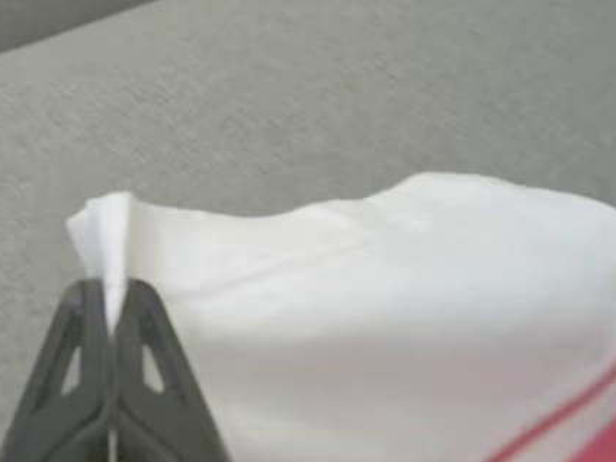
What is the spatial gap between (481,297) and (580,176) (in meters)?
0.121

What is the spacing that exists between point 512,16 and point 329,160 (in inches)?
4.98

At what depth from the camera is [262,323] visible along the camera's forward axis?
0.128m

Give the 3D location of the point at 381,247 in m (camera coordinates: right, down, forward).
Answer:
(0.014, 0.003, 0.153)

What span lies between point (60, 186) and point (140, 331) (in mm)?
141

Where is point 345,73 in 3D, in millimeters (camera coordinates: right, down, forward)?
(13, -59, 279)

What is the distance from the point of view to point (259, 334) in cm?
12.8

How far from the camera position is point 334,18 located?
308 mm

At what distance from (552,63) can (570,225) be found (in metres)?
0.150

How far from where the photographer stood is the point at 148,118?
0.246 metres

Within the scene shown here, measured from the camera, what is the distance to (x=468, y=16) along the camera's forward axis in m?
0.318

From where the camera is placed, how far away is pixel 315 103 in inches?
10.39

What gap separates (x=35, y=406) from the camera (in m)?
0.075

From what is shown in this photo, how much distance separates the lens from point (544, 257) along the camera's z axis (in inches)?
6.42

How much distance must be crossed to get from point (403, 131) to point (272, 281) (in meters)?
0.140

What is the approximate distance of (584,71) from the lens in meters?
0.301

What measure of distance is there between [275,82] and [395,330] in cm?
14.6

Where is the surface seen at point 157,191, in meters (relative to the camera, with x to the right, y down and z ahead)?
(-0.047, -0.013, 0.221)
